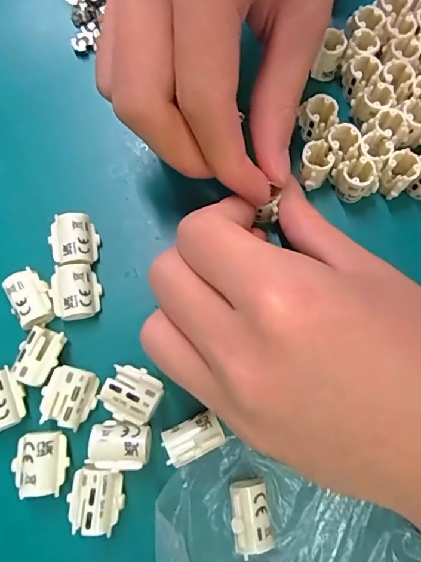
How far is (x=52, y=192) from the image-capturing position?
0.218 m

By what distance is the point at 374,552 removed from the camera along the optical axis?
175mm

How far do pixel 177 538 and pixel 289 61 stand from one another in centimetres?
17.2

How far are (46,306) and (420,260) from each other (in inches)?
6.10

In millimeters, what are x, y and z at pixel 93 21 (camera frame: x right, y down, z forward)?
(-61, -137, 235)

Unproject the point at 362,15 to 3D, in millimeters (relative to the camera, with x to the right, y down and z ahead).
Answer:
(74, -130, 209)

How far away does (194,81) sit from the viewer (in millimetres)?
146

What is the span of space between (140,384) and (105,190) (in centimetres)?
9.2

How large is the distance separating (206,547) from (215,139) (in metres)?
0.147

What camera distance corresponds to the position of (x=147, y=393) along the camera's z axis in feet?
0.603

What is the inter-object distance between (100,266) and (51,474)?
0.276 ft

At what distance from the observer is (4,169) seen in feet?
0.725

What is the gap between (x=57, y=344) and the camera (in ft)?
0.627

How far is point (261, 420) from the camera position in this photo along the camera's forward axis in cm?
13.8

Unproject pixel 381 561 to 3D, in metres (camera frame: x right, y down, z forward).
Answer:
(0.065, 0.104, 0.174)

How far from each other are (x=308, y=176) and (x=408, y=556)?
0.155 metres

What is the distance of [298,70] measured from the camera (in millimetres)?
169

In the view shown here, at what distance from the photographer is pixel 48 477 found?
0.179 metres
